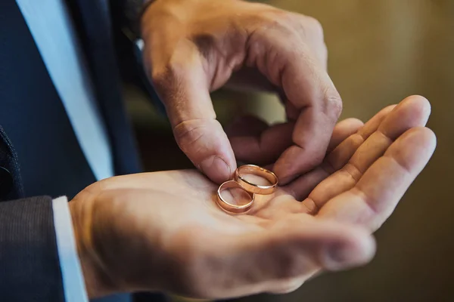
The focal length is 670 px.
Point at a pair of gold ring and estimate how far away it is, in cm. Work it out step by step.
Pixel: (247, 187)
Edge pixels: (218, 204), (272, 172)
Apparent span = sqrt((272 - 218)**2 + (204 - 172)**2) = 63 px
Real span ~ 3.0 cm
Distance from the camera = focal length * real span / apparent span = 670 * 3.0 / 63 = 31.9 cm
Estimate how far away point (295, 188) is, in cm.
32.6
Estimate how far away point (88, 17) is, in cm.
35.2
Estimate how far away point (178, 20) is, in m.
0.357
